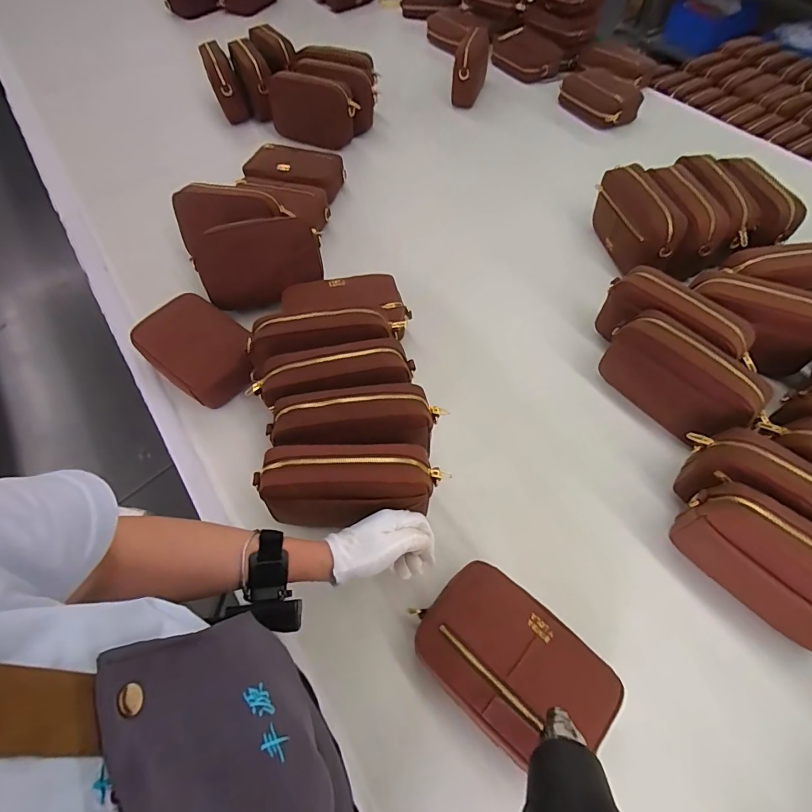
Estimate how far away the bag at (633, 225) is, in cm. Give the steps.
Opposite edges: (626, 165), (625, 273)
Real size: about 19.4 cm
Size in the image = sqrt((626 - 625)^2 + (273 - 165)^2) = 108 px
Focal length: about 430 px
Depth = focal length * real size / size in the image = 430 * 19.4 / 108 = 77.2 cm
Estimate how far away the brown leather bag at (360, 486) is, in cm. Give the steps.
Opposite edges: (253, 476), (444, 476)
Real size: about 22.5 cm
Size in the image = 444 - 253 = 191 px
Depth = focal length * real size / size in the image = 430 * 22.5 / 191 = 50.7 cm
